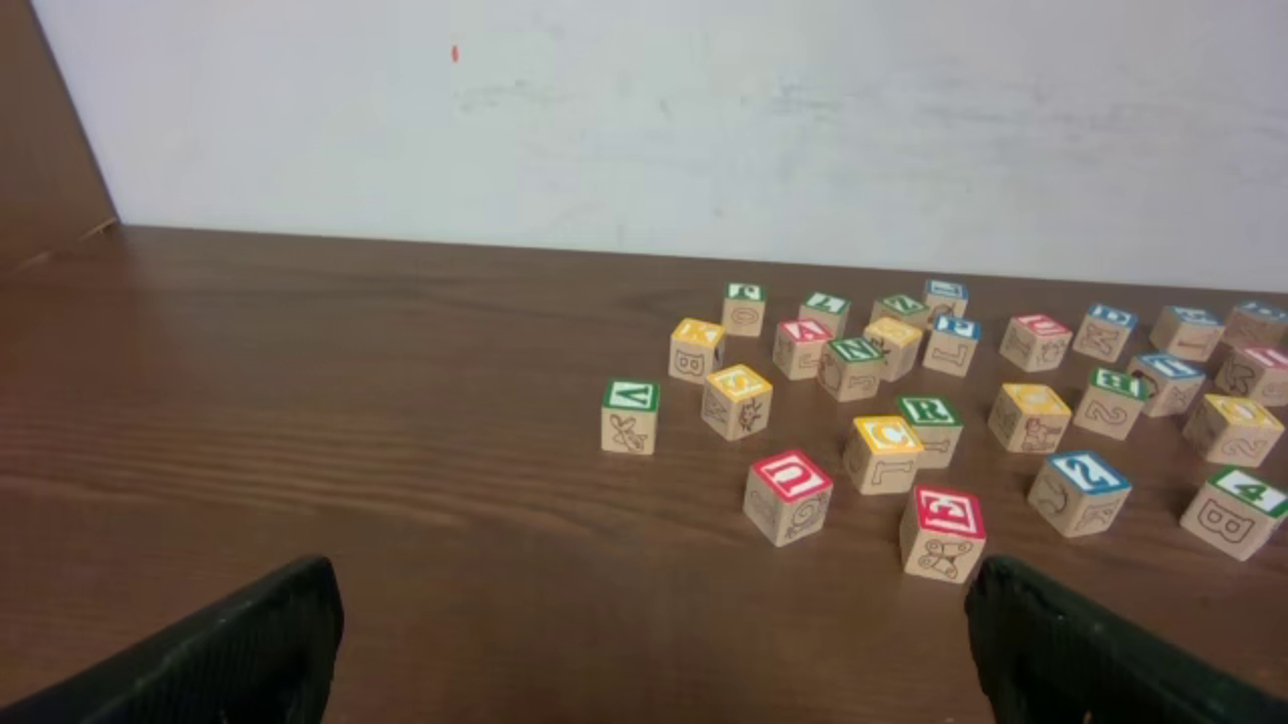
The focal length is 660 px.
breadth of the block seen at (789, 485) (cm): 4
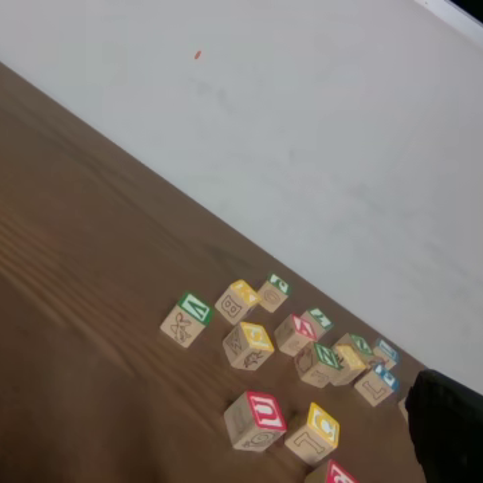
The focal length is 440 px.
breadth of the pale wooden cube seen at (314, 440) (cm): 3
